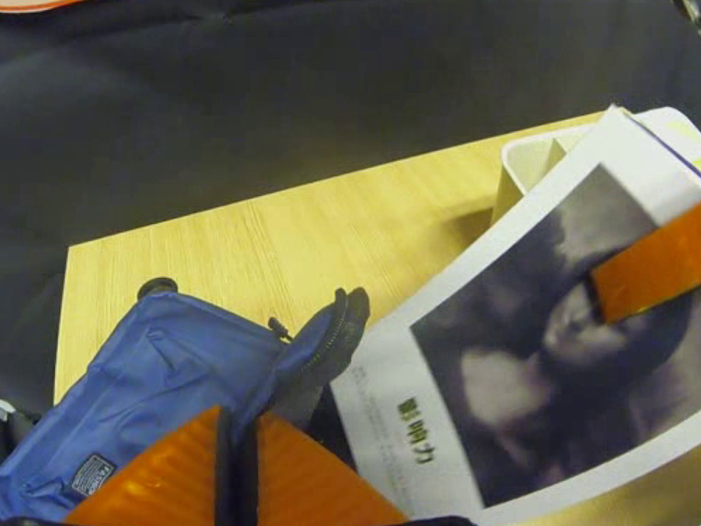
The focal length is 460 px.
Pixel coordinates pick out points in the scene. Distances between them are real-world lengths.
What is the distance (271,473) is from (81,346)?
21.39 inches

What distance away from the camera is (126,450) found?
1.043ft

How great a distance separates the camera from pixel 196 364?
1.253 feet

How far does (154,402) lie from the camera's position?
0.353m

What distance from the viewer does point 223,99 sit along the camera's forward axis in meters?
0.505

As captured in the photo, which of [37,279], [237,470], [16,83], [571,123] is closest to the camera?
[237,470]

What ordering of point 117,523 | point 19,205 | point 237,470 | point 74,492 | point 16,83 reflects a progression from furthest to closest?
1. point 19,205
2. point 16,83
3. point 74,492
4. point 237,470
5. point 117,523

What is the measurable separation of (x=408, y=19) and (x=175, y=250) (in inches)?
19.31

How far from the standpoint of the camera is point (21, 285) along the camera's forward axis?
1.856 feet

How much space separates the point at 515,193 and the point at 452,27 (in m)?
0.269

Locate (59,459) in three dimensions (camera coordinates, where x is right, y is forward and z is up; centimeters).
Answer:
(-23.2, 29.7, -20.3)

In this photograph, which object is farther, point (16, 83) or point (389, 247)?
point (389, 247)

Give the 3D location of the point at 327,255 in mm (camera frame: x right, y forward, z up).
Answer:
(-31, 622, 11)

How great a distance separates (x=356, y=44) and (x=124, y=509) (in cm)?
56.1

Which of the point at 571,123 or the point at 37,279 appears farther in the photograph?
the point at 571,123

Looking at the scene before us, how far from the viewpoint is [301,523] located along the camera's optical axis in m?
0.083

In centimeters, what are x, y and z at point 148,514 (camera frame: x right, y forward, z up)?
(-3.8, 7.7, -6.4)

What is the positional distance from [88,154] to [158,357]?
1.074 feet

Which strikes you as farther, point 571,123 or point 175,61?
point 571,123

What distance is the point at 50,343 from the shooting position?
666 mm

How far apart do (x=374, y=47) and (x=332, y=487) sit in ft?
1.802

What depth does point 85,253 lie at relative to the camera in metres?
0.618

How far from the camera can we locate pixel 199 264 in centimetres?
61.0
